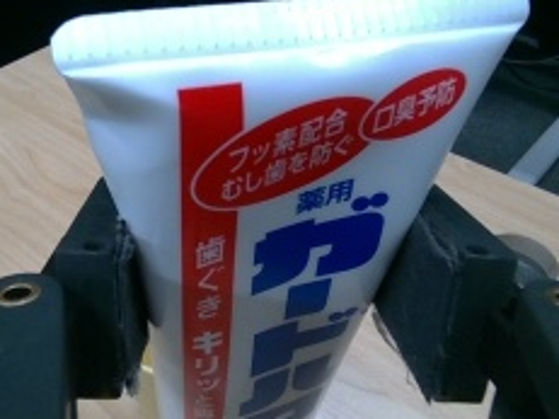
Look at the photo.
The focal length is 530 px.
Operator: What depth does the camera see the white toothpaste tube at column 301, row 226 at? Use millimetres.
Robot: Looks like 74 mm.
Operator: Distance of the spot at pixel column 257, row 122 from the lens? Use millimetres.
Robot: 60 mm.
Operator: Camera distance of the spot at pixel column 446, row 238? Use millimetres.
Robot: Estimated at 80 mm.
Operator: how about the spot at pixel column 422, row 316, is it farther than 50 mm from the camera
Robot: yes
